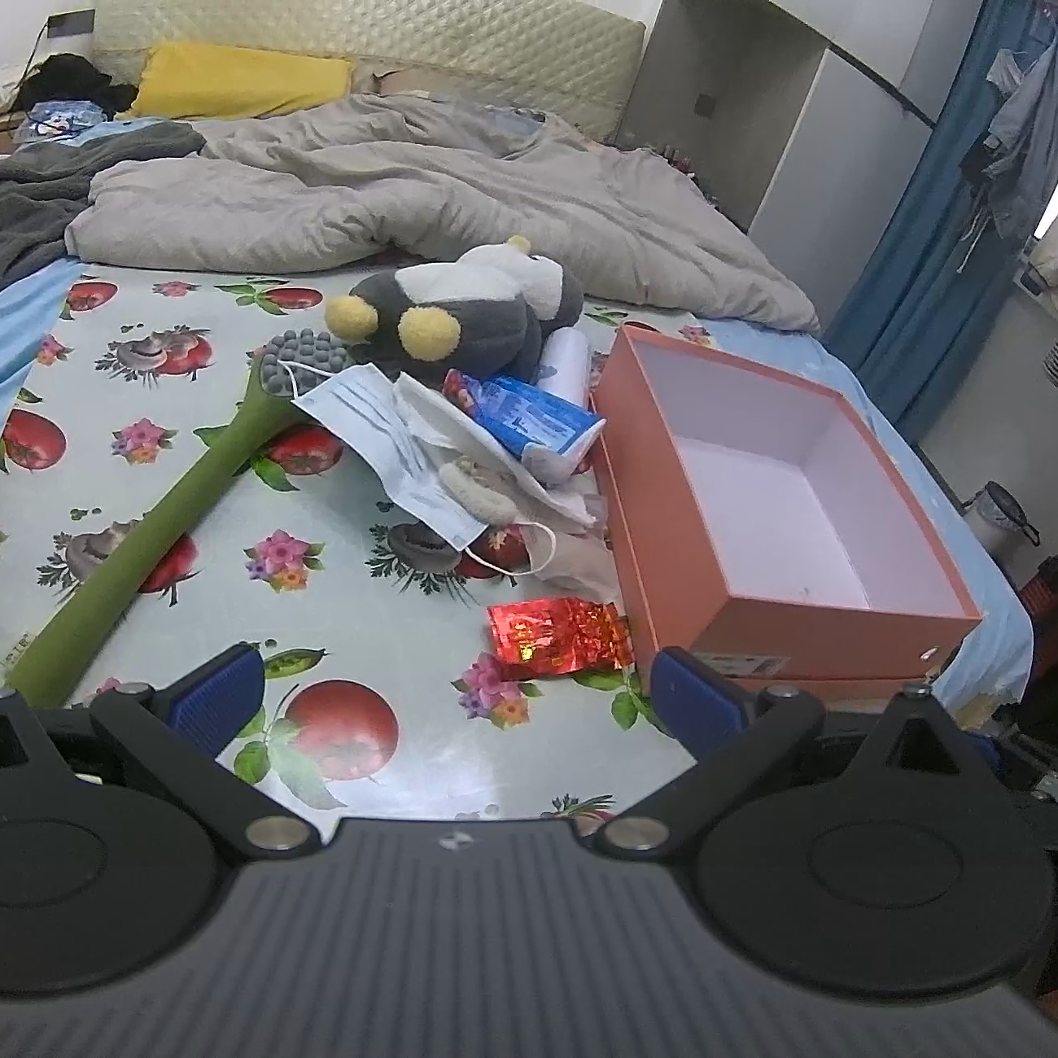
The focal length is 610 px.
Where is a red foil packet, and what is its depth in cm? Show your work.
Pixel: (544, 637)
Opposite edges: (556, 598), (565, 674)
Apparent size = √((565 - 556)² + (674 - 598)²) = 77 px
Actual size ≈ 5.5 cm
Depth = focal length · actual size / apparent size = 610 · 5.5 / 77 = 43.6 cm
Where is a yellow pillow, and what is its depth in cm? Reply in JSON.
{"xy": [186, 79], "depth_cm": 127.5}
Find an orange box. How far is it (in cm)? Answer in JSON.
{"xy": [775, 548], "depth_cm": 56.7}
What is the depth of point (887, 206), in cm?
179.9
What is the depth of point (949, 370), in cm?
179.2
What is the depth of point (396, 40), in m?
1.501
